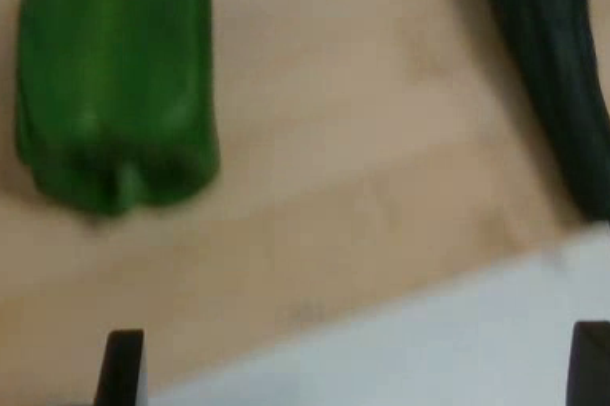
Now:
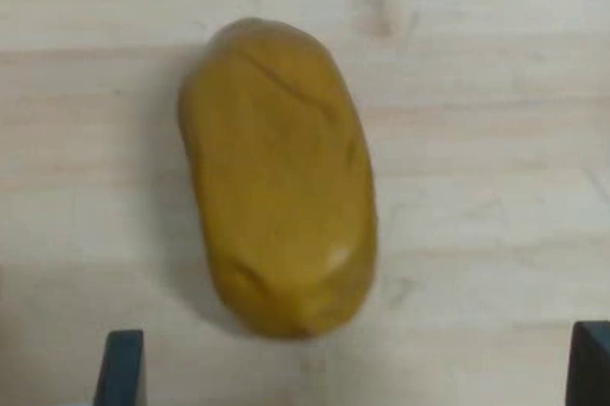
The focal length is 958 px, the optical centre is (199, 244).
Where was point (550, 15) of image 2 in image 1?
out of view
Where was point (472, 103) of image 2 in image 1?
out of view
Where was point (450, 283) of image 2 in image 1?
out of view
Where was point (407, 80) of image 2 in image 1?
out of view
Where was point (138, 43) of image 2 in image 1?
out of view
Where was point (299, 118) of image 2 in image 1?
out of view
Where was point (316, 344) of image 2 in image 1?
out of view
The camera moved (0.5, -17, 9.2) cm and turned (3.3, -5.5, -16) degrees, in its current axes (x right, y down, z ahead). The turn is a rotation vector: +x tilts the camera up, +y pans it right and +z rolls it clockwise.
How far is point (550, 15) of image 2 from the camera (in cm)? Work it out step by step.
Match in image 1: out of view, so can't triangulate
Depth ~ 32.0 cm
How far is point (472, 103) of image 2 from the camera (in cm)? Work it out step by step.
Match in image 1: out of view, so can't triangulate
Depth ~ 31.1 cm
